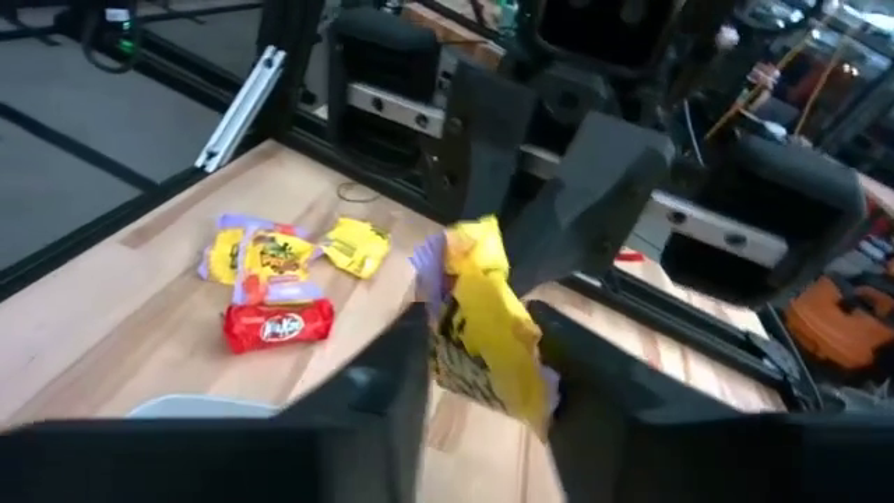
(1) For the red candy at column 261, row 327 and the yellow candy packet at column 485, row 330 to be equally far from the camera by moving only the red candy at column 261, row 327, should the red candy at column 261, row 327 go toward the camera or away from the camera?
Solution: toward the camera
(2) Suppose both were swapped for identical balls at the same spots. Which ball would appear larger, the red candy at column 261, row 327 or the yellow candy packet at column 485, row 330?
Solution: the yellow candy packet
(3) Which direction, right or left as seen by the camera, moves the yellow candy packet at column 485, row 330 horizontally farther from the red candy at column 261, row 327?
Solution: right
